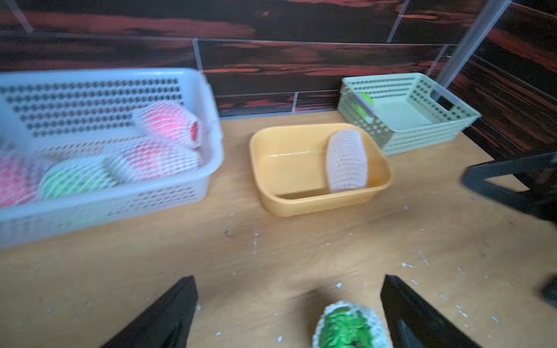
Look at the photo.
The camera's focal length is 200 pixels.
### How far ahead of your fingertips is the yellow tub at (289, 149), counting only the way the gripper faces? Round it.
32 cm

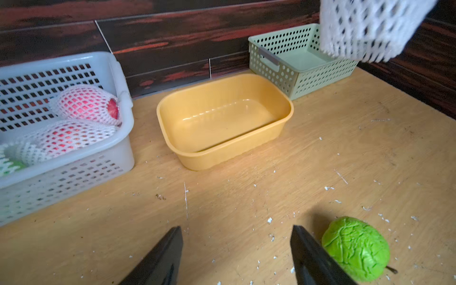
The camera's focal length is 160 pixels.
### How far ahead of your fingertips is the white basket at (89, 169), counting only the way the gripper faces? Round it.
12 cm

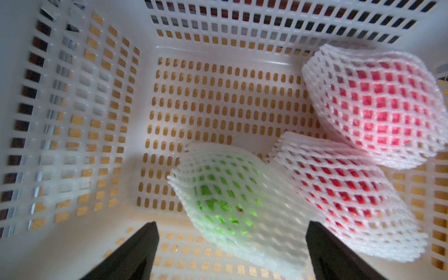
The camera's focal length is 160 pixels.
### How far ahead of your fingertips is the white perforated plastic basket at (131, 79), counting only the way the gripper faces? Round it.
12 cm

